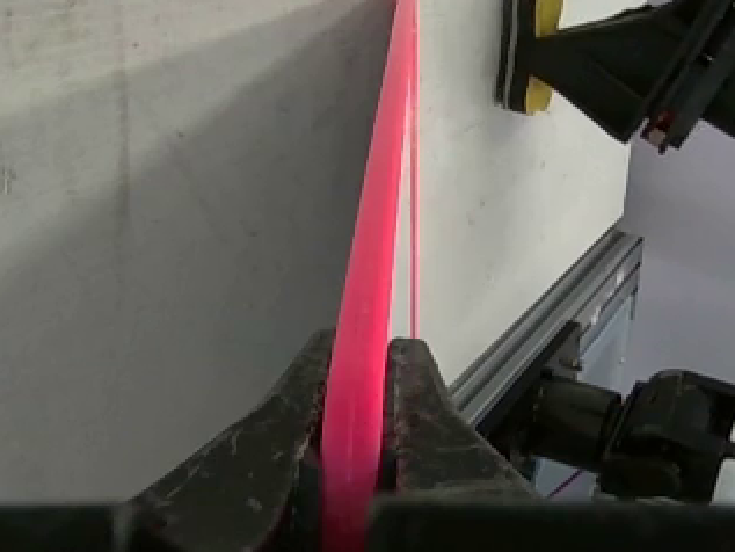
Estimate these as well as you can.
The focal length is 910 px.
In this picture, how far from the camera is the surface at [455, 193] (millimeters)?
The depth is 491 mm.

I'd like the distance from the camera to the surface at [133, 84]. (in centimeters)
Maybe 27.1 cm.

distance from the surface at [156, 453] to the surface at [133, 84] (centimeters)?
The distance is about 12.7 cm.

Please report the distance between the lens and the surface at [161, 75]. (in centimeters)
28.1 cm.

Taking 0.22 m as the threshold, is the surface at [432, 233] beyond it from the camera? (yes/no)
yes

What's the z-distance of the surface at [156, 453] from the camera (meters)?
Looks like 0.319 m.

